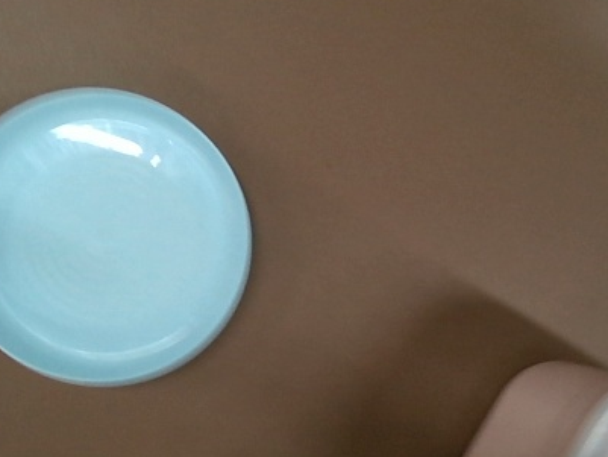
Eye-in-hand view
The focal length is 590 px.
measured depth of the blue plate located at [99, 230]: 0.389 m.
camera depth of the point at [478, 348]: 0.433 m.
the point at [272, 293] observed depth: 0.411 m.
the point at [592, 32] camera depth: 0.450 m.
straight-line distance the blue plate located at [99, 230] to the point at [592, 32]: 0.388 m.
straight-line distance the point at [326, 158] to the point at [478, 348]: 0.181 m.
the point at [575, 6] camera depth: 0.448 m.
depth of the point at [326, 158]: 0.418 m.
